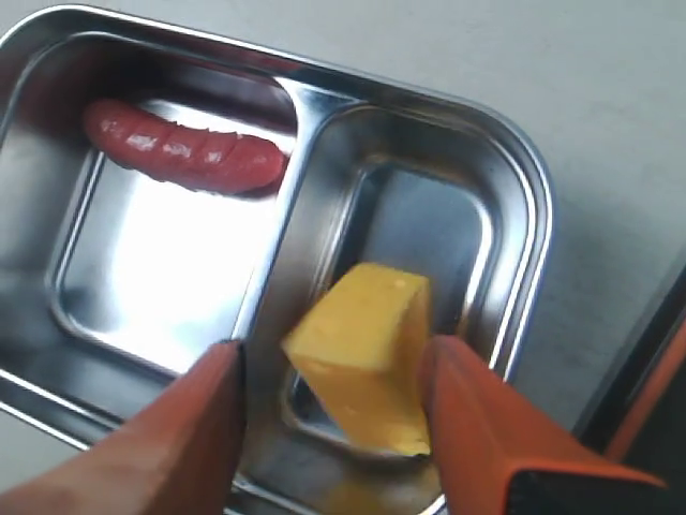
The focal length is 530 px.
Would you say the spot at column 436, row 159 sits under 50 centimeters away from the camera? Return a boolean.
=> true
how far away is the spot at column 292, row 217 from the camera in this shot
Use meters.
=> Roughly 0.195 meters from the viewpoint.
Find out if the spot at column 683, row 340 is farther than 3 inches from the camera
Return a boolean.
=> true
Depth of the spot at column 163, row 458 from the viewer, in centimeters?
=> Roughly 7.0 centimeters.
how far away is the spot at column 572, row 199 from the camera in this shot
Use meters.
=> Close to 0.217 meters.
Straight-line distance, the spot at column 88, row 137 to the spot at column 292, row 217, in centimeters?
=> Around 12.6 centimeters.
